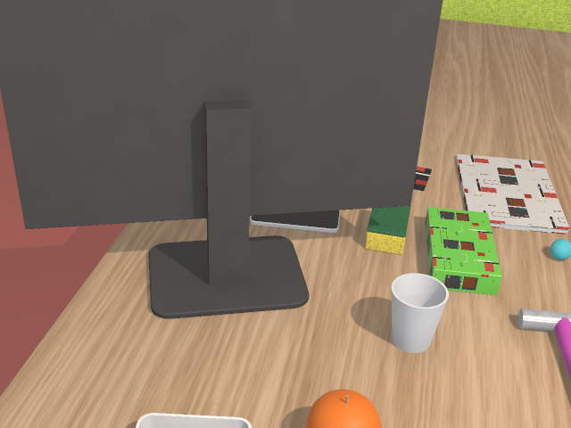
How far away from the viewer does the monitor at x=214, y=126 sit (cm)?
Answer:
90.5 cm
Give the range difference of pixel x=377, y=209 relative to the cup at x=414, y=319. (in cm)
Answer:
26.1 cm
camera to the ball at x=560, y=249 distance pls
(in cm)
Answer:
112.3 cm
Is pixel x=12, y=323 further away from the camera than pixel x=291, y=286? (yes/no)
Answer:
Yes
how far away is the box at x=462, y=251 from the camera in this shot
(in cm)
Answer:
109.0 cm
Now determine: pixel x=562, y=325 or pixel x=0, y=127, which is farther from the camera?
Answer:
Pixel x=0, y=127
